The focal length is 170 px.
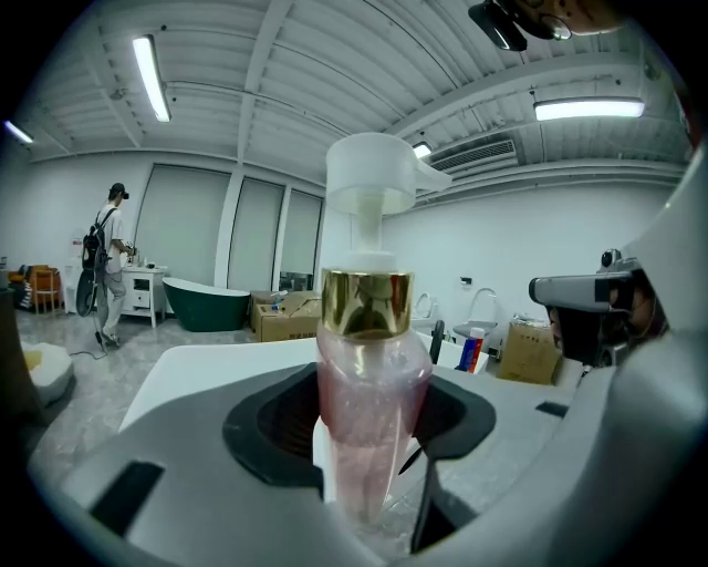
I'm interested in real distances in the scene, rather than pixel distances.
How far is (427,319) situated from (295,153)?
12.109 feet

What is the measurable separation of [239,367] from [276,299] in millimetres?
1814

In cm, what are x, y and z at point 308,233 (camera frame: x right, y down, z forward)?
(-103.1, -107.1, 347.3)

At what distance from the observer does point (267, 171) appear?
2693 millimetres

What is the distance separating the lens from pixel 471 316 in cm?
232.6

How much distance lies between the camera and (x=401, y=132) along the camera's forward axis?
163.7 centimetres

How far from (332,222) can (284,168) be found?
1478 mm

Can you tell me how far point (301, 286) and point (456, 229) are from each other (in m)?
3.298

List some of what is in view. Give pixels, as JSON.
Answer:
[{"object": "clear pink pump bottle", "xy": [371, 388]}]

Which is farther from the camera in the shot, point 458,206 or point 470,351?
point 458,206

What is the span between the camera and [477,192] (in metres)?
2.309

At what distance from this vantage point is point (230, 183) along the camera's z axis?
2342 millimetres

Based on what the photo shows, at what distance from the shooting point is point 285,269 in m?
3.279

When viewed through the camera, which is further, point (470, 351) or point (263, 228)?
point (263, 228)

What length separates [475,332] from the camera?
0.609 metres

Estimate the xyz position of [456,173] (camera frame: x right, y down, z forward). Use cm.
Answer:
(160.2, -173.9, 214.6)

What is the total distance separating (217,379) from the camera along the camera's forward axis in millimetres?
499

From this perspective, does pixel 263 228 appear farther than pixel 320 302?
Yes
